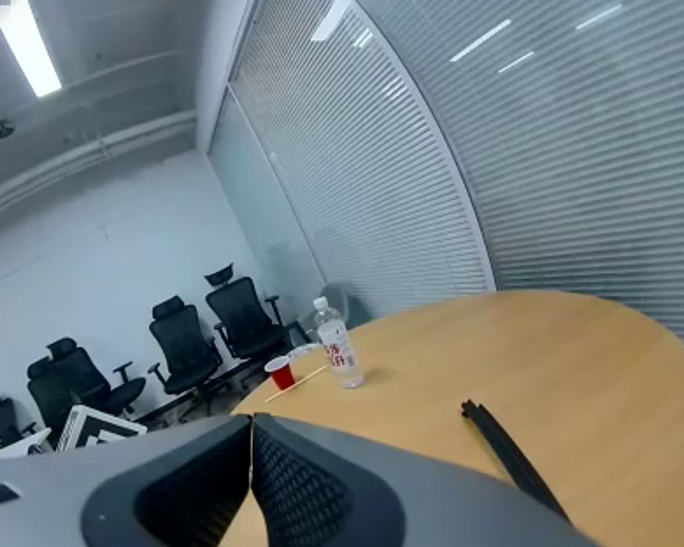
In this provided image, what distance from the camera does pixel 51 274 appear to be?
164.8cm

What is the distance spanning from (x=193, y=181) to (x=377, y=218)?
2.322 meters

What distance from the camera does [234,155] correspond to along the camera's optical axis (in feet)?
6.618

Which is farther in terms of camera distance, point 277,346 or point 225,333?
point 277,346

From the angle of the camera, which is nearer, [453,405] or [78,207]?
[453,405]

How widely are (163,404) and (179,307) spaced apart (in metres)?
1.110

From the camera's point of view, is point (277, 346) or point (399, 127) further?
point (277, 346)

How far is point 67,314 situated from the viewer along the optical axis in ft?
5.631

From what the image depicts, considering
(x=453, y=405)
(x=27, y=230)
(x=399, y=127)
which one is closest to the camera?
(x=453, y=405)

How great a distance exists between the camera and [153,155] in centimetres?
232.2

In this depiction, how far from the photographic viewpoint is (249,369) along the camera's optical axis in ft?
8.610

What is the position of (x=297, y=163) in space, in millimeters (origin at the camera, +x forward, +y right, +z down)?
(1493, -238, -648)

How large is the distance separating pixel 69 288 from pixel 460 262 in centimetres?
325.6

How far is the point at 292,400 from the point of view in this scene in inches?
24.88

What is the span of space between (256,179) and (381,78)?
51.05 inches

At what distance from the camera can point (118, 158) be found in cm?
210.6

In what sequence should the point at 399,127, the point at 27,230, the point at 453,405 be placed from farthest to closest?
the point at 27,230, the point at 399,127, the point at 453,405

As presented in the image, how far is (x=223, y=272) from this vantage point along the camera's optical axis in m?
2.609

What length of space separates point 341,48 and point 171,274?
8.124 feet

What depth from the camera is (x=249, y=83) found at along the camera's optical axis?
1412mm

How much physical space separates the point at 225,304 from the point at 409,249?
1.933m

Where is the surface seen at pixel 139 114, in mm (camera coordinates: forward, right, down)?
(2061, -2045, -1806)

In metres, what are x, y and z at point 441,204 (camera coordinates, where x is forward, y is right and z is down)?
(0.997, 0.371, -0.252)
